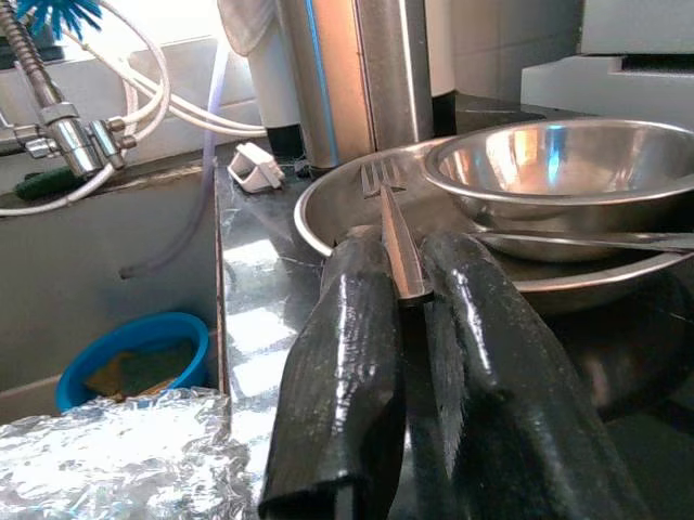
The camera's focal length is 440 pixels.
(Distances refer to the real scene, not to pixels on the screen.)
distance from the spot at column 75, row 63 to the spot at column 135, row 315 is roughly twenty-nine centimetres
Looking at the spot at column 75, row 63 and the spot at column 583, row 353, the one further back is the spot at column 75, row 63.
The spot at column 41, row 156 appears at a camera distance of thirty-one centimetres.
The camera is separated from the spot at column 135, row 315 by fifty-four centimetres.
